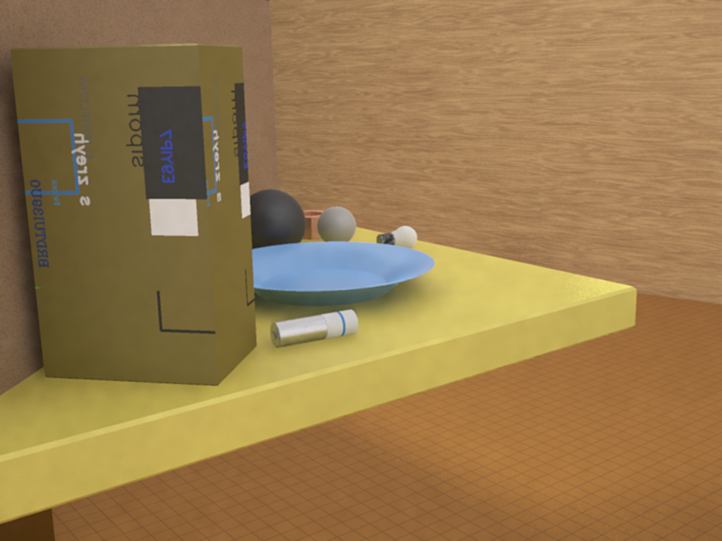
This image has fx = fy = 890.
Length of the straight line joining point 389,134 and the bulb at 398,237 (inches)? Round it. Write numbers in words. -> One hundred fifty-seven inches
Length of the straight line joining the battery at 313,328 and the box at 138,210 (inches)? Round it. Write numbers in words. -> Five inches
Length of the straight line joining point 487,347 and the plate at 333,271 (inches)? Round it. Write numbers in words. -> Seven inches
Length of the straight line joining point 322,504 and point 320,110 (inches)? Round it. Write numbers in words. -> One hundred twenty-three inches
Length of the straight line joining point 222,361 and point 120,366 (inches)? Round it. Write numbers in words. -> Two inches
